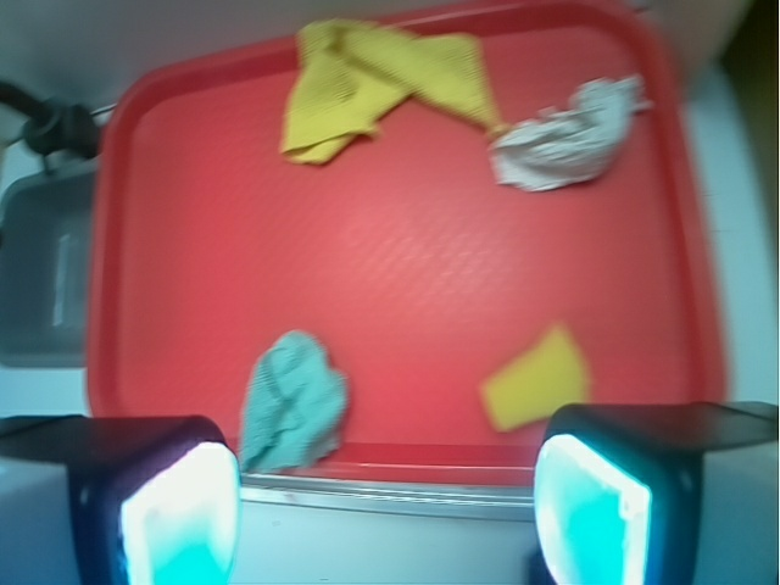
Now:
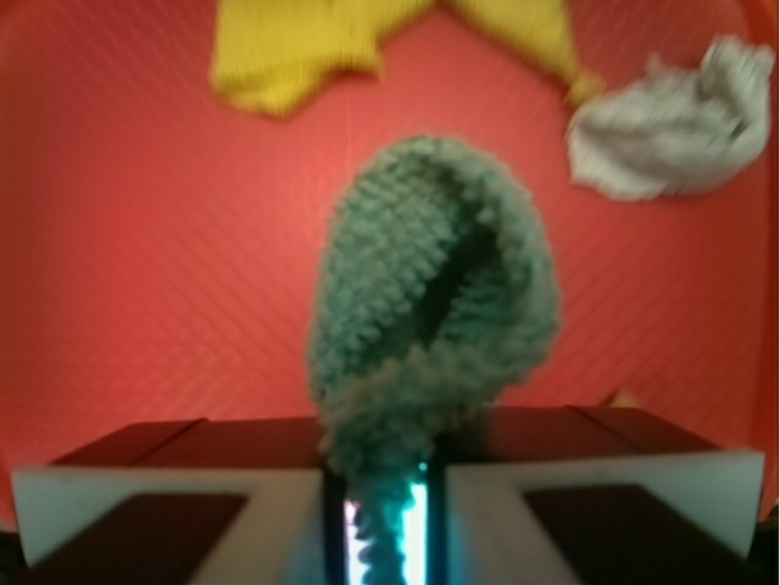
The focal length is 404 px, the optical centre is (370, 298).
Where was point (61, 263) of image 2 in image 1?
[184, 262]
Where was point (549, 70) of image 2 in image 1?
[478, 120]
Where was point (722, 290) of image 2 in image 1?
[625, 245]
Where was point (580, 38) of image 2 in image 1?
[498, 99]
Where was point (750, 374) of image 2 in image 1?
[666, 307]
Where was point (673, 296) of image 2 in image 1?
[585, 253]
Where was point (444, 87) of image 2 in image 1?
[414, 139]
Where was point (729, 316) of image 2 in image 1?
[636, 263]
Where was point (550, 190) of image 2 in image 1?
[486, 191]
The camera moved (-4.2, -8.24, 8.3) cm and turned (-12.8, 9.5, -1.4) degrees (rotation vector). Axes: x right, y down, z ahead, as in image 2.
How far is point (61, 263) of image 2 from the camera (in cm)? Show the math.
Match in image 1: (184, 262)
Lens distortion: too large to triangulate
Depth by eye ≈ 19.1 cm
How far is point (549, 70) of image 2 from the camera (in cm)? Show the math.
Match in image 1: (478, 120)
Lens distortion: too large to triangulate
Depth by eye ≈ 16.7 cm
